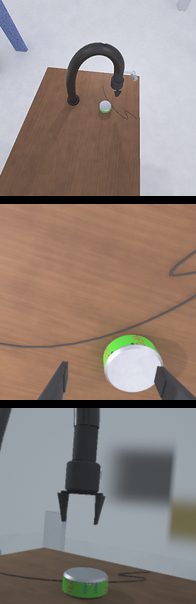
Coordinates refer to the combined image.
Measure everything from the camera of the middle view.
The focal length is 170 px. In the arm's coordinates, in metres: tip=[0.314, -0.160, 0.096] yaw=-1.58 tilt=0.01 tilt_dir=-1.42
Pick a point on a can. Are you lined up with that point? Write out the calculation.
Can: pixel (131, 363)
Spot straight below the gripper: (103, 312)
Offset right in the image ≈ 0.042 m
Offset up in the image ≈ -0.061 m
Image right, in the arm's axes = (cos(yaw), sin(yaw)) = (cos(-1.58), sin(-1.58)) = (-0.009, -1.000)
Image up, in the arm's axes = (-sin(yaw), cos(yaw)) = (1.000, -0.009)
Move = offset right × image right + offset up × image up = 0.042 × (-0.009, -1.000) + (-0.061) × (1.000, -0.009) = (-0.061, -0.041) m
Goal = tip + move = (0.314, -0.160) + (-0.061, -0.041) = (0.253, -0.201) m
Length of the move = √((-0.061)² + (-0.041)²) = 0.073 m
Lined up (within 0.02 m)? 0.073 ≥ 0.02, so no
